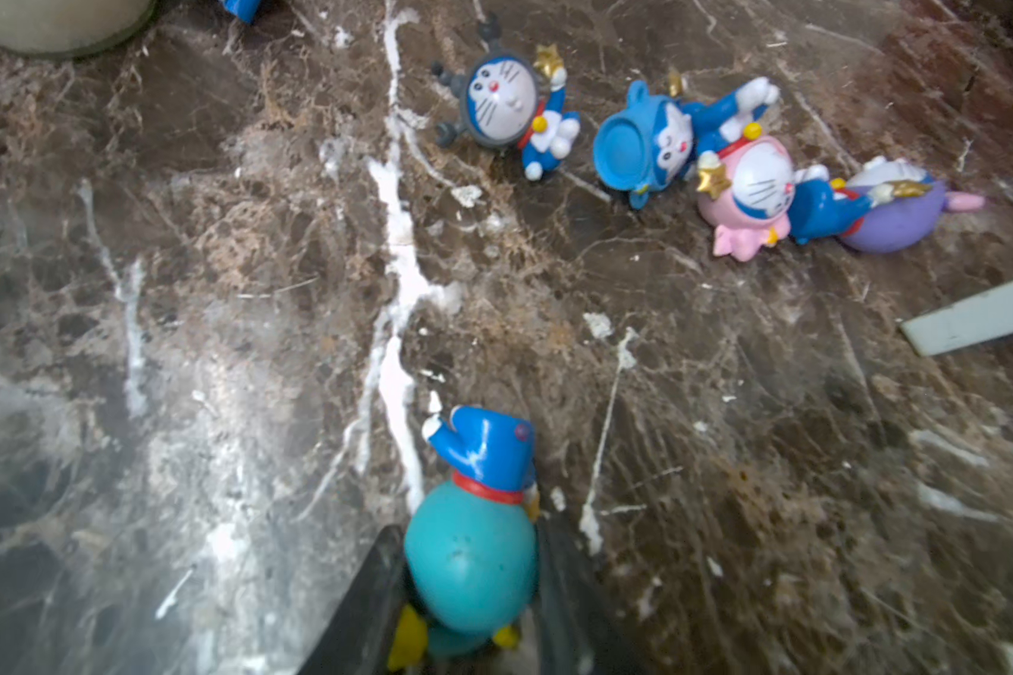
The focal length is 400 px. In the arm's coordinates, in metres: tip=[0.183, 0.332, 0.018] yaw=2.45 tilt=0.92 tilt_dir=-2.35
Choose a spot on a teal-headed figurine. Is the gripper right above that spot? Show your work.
Teal-headed figurine: at (472, 554)
Where the gripper would land: (474, 542)
Gap right in the image ≈ -0.003 m
Gap up in the image ≈ -0.001 m
Image right, in the arm's axes = (cos(yaw), sin(yaw)) = (cos(2.45), sin(2.45)) = (-0.770, 0.638)
Image up, in the arm's axes = (-sin(yaw), cos(yaw)) = (-0.638, -0.770)
Move = gap right · image right + gap up · image up = -0.003 · (-0.770, 0.638) + (-0.001) · (-0.638, -0.770) = (0.003, -0.001) m
Target = tip + move = (0.183, 0.332) + (0.003, -0.001) = (0.186, 0.331) m
Length of the move = √(0.003² + (-0.001)²) = 0.003 m
Lined up (within 0.02 m)? 0.003 < 0.02, so yes
